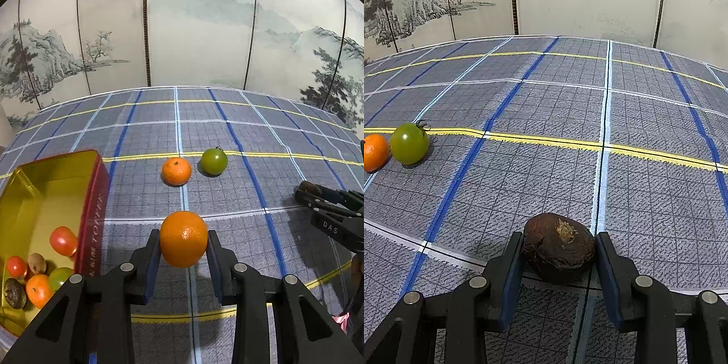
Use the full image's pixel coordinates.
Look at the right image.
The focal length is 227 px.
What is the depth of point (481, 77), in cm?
27.4
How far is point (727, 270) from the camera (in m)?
0.11
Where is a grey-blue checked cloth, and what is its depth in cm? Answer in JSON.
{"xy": [633, 151], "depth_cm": 17.6}
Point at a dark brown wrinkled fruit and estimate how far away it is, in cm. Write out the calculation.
Location: (558, 248)
Endpoints: (523, 247), (595, 249)
Span in pixels = sqrt((595 - 523)^2 + (249 - 247)^2) = 72 px
Actual span ≈ 3.5 cm
Depth = focal length * actual span / span in pixels = 227 * 3.5 / 72 = 11.0 cm
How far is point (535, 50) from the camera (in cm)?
33.9
